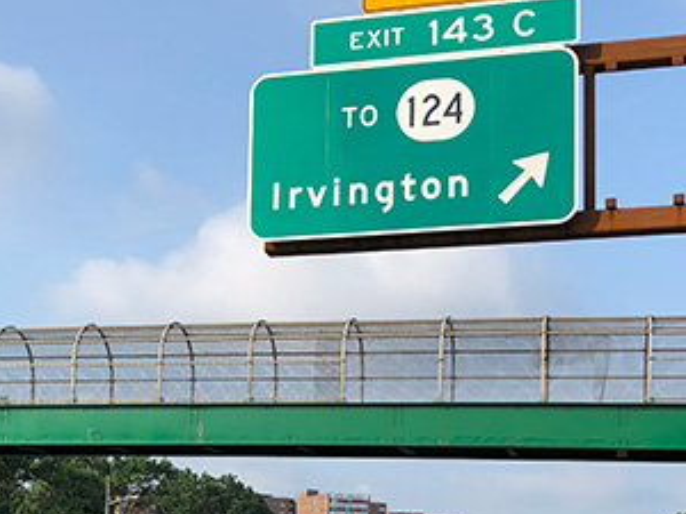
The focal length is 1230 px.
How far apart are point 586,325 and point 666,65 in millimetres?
9626

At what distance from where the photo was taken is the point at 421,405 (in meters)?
26.3

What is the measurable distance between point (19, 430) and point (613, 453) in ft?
43.8

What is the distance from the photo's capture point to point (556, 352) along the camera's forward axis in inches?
1026

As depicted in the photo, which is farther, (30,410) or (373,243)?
(30,410)

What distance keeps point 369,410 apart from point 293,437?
1771mm

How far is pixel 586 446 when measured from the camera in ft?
84.0

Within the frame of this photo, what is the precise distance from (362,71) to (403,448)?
37.7 ft

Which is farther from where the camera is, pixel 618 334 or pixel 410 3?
pixel 618 334

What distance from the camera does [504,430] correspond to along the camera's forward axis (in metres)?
25.9

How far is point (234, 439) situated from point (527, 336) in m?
6.70

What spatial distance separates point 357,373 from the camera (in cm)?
2670

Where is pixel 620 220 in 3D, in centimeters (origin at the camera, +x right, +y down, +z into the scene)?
(365, -47, 1649)

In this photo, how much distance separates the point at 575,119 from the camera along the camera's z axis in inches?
646

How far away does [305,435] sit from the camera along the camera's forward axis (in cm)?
2656

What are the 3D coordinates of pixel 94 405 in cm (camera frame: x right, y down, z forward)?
(-564, 338, 2749)

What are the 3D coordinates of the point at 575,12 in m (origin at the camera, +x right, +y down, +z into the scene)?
(3.10, -3.27, 16.87)

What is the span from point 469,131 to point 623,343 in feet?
35.6

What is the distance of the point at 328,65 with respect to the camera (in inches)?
692

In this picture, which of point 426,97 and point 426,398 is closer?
point 426,97

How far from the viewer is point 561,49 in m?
16.7
